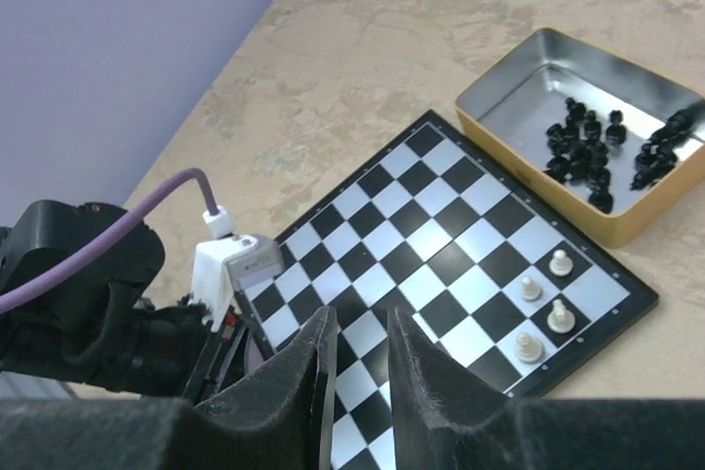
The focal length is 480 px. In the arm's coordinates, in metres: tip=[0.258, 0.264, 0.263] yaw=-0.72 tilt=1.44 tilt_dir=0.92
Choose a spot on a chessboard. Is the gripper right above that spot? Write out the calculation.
Chessboard: at (431, 237)
Spot straight below the gripper: (513, 446)
Error right in the image ~ -0.041 m
Error up in the image ~ 0.177 m
Image right, in the arm's axes = (cos(yaw), sin(yaw)) = (cos(-0.72), sin(-0.72)) = (0.752, -0.659)
Image up, in the arm's axes = (-sin(yaw), cos(yaw)) = (0.659, 0.752)
Move = error right * image right + error up * image up = -0.041 * (0.752, -0.659) + 0.177 * (0.659, 0.752) = (0.086, 0.160) m
New position = tip + move = (0.258, 0.264) + (0.086, 0.160) = (0.344, 0.424) m
Length of the move = sqrt(0.086**2 + 0.160**2) = 0.182 m
Lined up (within 0.02 m)? 0.182 >= 0.02, so no
